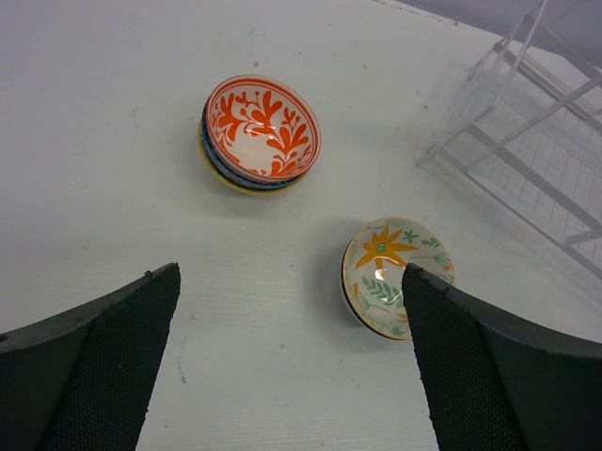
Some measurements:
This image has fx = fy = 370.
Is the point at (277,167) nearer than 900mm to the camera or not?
Yep.
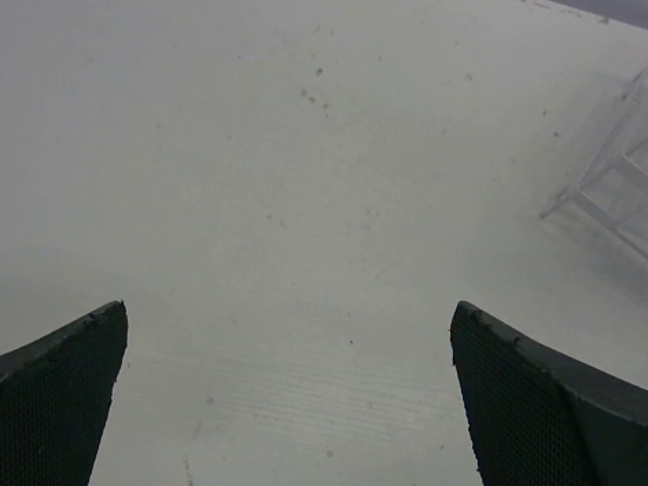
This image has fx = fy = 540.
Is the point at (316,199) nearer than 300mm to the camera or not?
Nope.
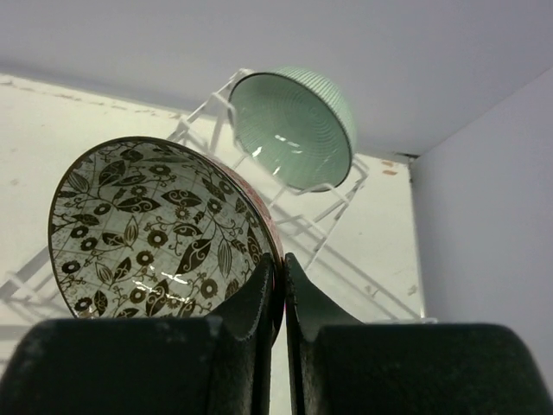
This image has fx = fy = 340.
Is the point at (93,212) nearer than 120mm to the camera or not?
Nope.
